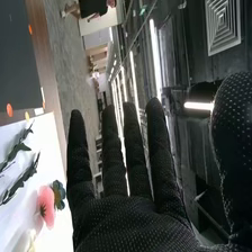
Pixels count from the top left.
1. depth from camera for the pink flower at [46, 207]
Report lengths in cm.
25.4 cm
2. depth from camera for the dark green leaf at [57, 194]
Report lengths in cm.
30.1 cm
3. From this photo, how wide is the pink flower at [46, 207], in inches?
1.0 in
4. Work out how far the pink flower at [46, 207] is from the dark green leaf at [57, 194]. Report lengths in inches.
1.8 in
